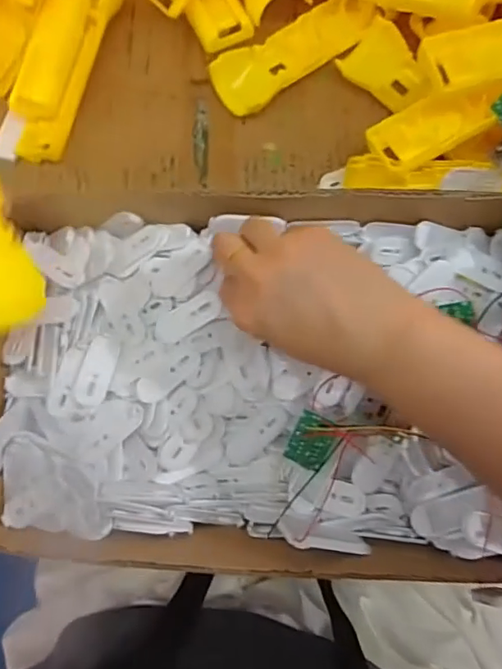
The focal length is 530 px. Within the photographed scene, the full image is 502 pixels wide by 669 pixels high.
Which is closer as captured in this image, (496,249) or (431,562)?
(431,562)

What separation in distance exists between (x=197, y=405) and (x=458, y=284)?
0.639 feet

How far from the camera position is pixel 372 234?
359 millimetres

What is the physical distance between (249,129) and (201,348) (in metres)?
0.191

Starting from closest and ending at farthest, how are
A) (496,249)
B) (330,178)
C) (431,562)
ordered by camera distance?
1. (431,562)
2. (496,249)
3. (330,178)

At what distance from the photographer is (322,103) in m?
0.432

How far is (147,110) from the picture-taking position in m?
0.440

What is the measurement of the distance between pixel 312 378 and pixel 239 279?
0.368 ft

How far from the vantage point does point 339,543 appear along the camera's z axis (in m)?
0.331

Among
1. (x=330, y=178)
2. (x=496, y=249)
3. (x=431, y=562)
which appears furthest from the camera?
(x=330, y=178)

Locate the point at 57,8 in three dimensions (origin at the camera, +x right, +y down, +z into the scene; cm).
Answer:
(-15.0, -25.2, 40.9)

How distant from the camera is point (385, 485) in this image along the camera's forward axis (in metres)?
0.344

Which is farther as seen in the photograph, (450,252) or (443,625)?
(443,625)

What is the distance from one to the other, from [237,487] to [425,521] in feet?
0.397

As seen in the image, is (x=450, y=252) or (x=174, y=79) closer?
(x=450, y=252)

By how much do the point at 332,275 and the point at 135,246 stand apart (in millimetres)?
160

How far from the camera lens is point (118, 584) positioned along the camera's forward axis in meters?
0.422

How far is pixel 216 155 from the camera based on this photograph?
428mm

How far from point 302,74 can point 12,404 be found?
1.101 ft

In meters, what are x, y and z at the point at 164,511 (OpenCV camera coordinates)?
(-0.057, 0.117, 0.351)

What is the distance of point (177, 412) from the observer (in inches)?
14.13

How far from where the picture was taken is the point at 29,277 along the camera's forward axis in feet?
0.841

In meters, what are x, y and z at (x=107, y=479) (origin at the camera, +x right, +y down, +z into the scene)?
(-0.095, 0.096, 0.350)
